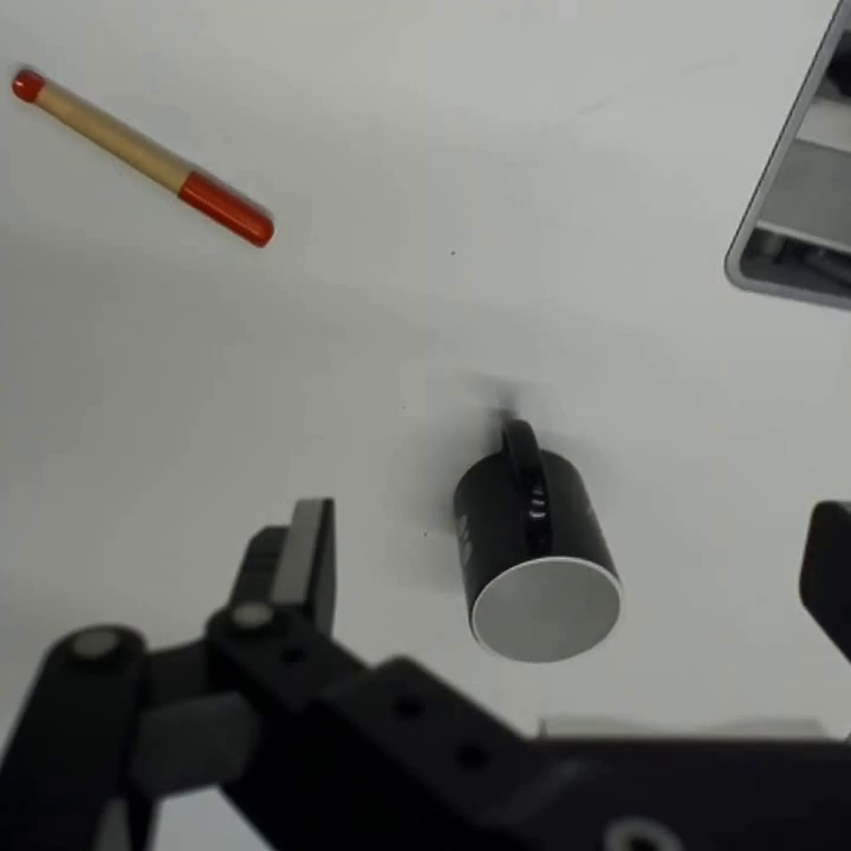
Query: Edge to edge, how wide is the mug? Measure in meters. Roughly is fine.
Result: 0.08
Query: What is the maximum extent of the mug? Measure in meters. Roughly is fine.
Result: 0.14
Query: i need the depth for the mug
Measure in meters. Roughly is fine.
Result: 0.44
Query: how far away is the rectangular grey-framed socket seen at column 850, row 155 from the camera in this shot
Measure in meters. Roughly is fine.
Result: 0.44
